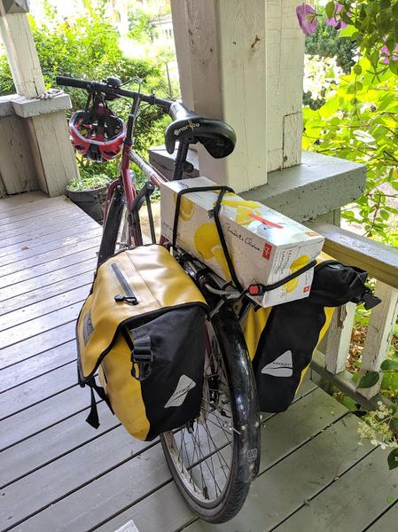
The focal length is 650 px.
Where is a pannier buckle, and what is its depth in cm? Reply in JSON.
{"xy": [142, 358], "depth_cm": 122.3}
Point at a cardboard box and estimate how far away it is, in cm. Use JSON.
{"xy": [244, 238], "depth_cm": 126.6}
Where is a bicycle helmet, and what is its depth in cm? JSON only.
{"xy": [97, 132], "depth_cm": 205.1}
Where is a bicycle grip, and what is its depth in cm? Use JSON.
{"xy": [72, 82], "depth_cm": 196.4}
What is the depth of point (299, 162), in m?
1.673
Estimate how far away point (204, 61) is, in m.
1.483
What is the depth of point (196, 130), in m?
1.393
